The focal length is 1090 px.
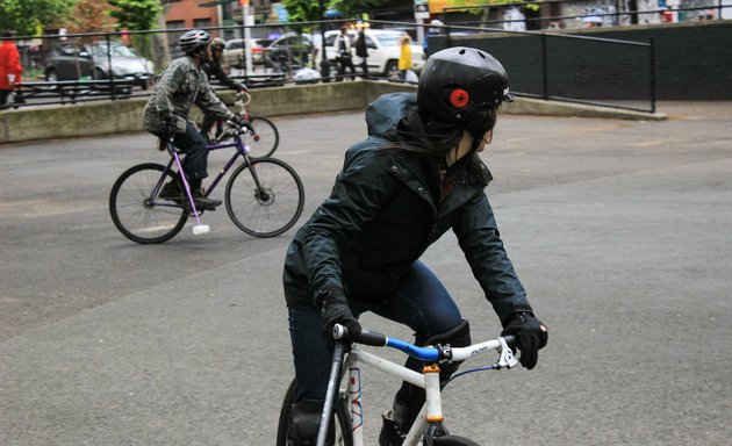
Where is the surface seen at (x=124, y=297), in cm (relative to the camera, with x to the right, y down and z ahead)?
(-164, 51, 744)

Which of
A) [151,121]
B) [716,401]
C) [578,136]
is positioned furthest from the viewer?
[578,136]

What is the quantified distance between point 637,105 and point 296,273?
1875 cm

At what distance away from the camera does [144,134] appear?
20188mm

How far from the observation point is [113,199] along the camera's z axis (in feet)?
31.1

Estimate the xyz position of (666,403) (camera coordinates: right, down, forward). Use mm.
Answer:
(1330, 800, 4832)

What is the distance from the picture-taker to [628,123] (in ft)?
63.5

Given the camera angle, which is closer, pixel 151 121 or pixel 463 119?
pixel 463 119

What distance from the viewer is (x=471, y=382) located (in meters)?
5.29

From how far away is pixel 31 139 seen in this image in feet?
63.7

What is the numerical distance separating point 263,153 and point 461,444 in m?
13.4

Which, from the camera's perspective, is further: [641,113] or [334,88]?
[334,88]

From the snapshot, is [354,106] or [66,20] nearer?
[354,106]

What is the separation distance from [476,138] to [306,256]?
0.60 metres

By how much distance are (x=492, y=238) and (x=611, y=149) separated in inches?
505

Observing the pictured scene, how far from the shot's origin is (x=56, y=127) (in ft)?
64.4

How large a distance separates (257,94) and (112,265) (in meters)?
14.1

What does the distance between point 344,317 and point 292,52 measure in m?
20.8

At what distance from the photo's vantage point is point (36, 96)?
1961 centimetres

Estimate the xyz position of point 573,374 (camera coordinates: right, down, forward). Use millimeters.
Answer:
(1013, 740, 5328)

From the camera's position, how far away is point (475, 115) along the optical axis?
3.02 metres

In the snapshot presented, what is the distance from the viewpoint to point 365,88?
78.6 feet

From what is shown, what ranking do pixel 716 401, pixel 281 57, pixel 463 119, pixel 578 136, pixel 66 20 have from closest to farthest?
pixel 463 119
pixel 716 401
pixel 578 136
pixel 281 57
pixel 66 20
